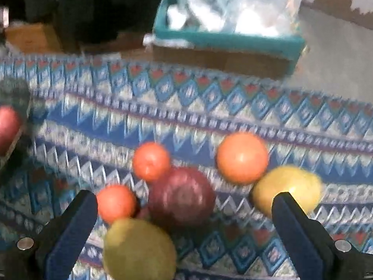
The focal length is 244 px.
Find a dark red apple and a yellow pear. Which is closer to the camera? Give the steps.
Dark red apple: pixel (182, 190), depth ~ 22.6 cm
Yellow pear: pixel (140, 255), depth ~ 18.3 cm
Comparison: 18.3 < 22.6
Answer: yellow pear
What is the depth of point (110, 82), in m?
0.36
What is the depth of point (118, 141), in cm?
31.5
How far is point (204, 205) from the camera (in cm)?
22.5
